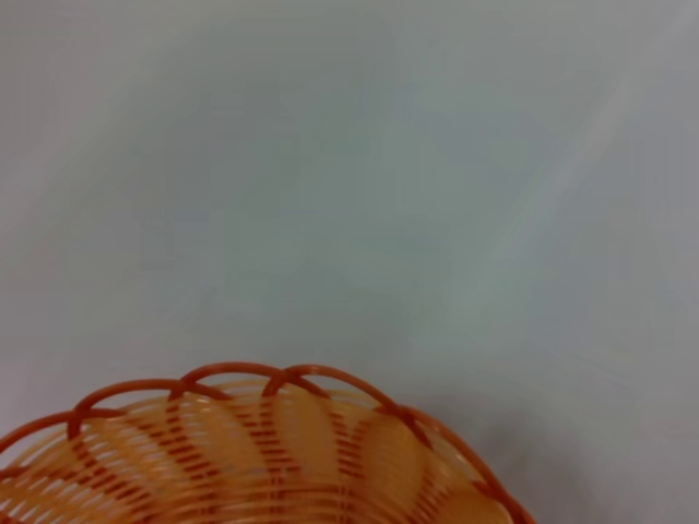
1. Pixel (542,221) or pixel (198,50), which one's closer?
Pixel (542,221)
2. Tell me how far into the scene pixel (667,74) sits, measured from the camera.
Roughly 28 cm
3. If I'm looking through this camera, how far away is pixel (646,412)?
Roughly 22 cm
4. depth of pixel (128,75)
Roughly 31 cm
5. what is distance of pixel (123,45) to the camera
Roughly 32 cm
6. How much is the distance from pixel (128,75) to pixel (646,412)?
Roughly 26 cm
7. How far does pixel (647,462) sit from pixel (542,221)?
Roughly 9 cm
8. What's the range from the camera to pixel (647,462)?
Roughly 21 cm
